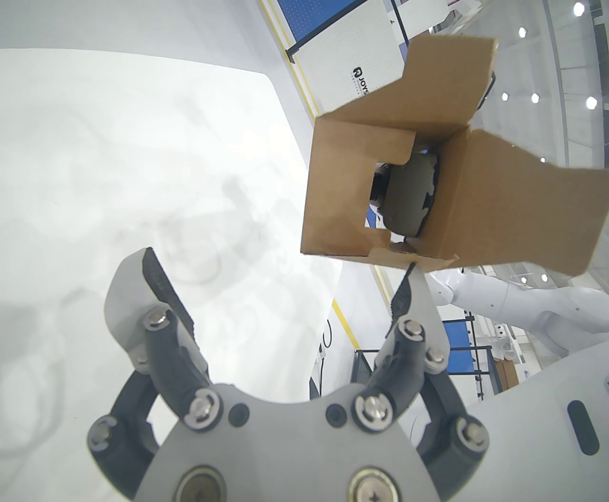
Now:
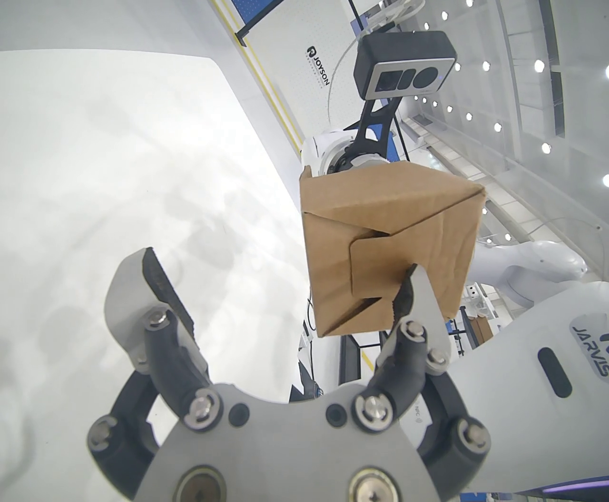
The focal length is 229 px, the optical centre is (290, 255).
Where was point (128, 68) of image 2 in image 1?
[193, 78]
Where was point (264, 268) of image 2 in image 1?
[292, 278]
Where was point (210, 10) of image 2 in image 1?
[264, 27]
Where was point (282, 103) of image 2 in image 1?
hidden
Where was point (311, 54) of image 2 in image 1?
[357, 74]
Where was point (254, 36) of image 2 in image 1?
[304, 54]
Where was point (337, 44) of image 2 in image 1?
[383, 67]
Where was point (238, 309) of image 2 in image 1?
[263, 314]
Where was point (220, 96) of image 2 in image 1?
[269, 110]
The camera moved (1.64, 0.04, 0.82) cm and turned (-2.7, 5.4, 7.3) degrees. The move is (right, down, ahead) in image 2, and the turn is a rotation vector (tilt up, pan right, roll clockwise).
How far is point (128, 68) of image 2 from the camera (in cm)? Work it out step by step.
Same point in image 1: (193, 78)
Lens distortion: too large to triangulate
Depth ≈ 30.4 cm
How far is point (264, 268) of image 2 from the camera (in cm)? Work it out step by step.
Same point in image 1: (292, 278)
Lens distortion: small
Without the rotation = (292, 278) rotated by (2.7, -5.4, -7.3) degrees = (273, 268)
Parallax in x = 273 − 264 = 9 px, too small to triangulate
Depth ≈ 47.8 cm
